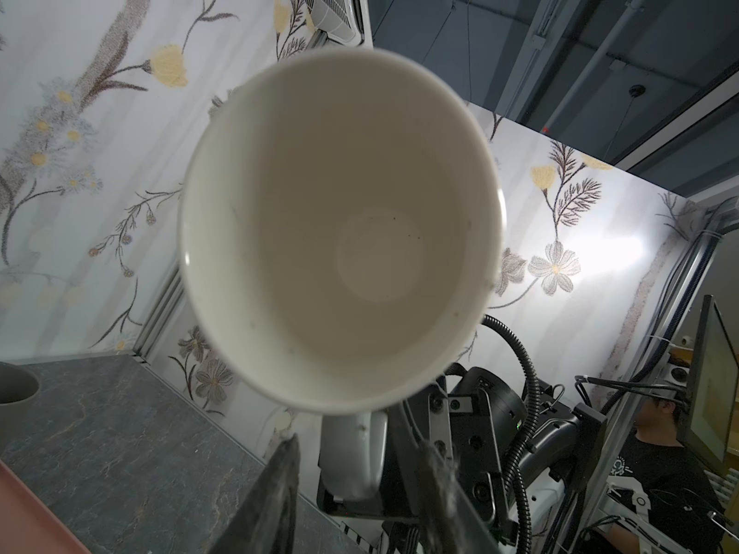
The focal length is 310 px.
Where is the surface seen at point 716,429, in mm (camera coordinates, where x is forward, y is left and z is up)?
(543, -578, -238)

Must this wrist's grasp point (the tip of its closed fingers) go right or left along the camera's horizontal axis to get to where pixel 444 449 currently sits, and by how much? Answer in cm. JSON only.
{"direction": "right", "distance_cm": 4.2}

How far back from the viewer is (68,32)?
0.426 metres

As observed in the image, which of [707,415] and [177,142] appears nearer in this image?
[707,415]

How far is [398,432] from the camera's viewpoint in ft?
0.410

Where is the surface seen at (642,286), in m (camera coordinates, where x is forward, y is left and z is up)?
(0.698, -0.593, -0.018)

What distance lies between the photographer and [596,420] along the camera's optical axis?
14.78 inches

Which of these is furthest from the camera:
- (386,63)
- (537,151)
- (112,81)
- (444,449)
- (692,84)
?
(692,84)

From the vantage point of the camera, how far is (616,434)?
63.2 centimetres

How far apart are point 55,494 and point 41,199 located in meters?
0.415

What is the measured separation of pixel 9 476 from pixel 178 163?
1.843 ft

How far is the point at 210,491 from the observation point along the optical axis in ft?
1.686

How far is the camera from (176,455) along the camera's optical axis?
53.7 centimetres

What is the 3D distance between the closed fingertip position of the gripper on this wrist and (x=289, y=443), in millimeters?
21

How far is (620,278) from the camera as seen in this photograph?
70.5 cm

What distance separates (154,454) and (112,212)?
438mm

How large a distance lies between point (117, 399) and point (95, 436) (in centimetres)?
10.7

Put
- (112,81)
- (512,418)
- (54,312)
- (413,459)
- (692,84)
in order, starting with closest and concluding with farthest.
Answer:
1. (413,459)
2. (512,418)
3. (112,81)
4. (54,312)
5. (692,84)

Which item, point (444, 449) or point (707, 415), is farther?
point (707, 415)

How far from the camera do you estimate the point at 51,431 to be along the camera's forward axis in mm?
440

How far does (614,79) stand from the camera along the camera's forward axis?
2635 millimetres

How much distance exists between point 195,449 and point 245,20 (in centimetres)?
83.8

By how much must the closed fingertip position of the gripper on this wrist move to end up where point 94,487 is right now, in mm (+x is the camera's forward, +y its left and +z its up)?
(313, 369, -217)

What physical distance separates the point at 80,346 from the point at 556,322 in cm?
105.4

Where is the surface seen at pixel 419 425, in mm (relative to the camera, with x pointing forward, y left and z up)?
(160, -25, -71)

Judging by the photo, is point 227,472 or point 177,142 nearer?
point 227,472

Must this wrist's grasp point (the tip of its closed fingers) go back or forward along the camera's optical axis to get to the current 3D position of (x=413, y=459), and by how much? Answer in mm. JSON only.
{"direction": "forward", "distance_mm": 32}
